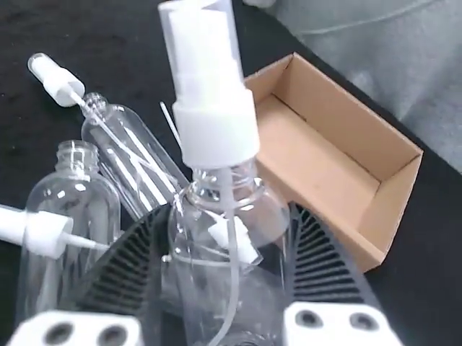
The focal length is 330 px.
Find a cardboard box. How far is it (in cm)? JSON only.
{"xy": [330, 155], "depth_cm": 32.3}
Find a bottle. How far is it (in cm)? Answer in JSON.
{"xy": [74, 192], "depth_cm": 15.8}
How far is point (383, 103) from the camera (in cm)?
42.0
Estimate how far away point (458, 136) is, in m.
0.39
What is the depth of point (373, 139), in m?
0.31
